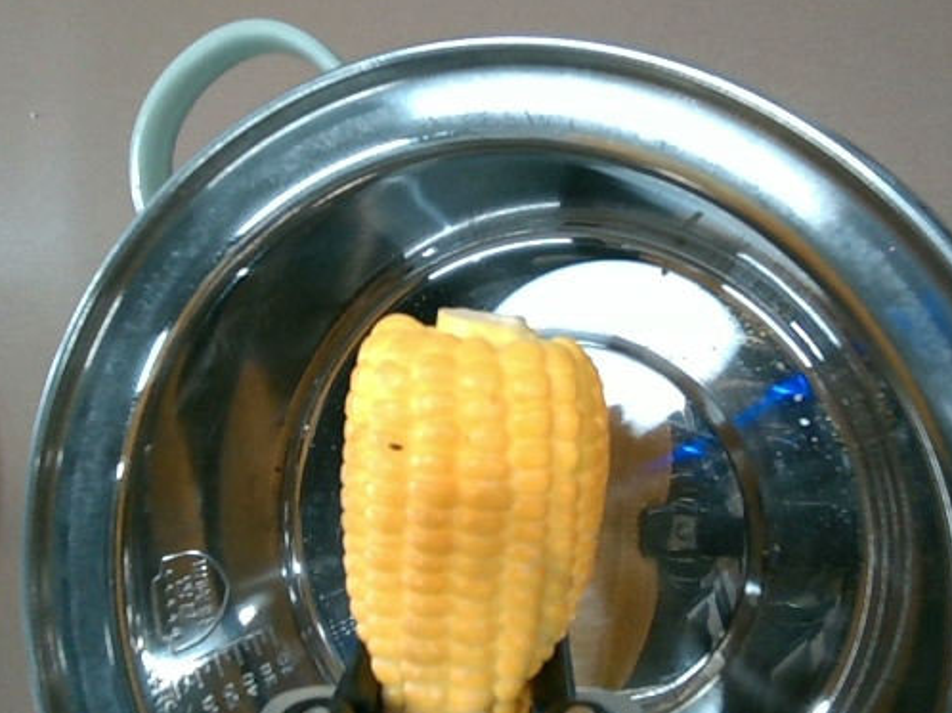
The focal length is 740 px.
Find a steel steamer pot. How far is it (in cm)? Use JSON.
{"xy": [851, 557], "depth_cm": 19.9}
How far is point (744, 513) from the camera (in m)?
0.225
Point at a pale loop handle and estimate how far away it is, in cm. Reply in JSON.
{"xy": [239, 41], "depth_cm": 19.3}
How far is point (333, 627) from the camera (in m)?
0.240
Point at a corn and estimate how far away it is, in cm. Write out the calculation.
Pixel: (473, 476)
Edge pixels: (346, 579), (587, 579)
Size in the image = 587 - 346 = 241 px
Real size ≈ 4.2 cm
Distance = focal length * real size / size in the image = 740 * 4.2 / 241 = 12.9 cm
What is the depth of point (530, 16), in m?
0.296
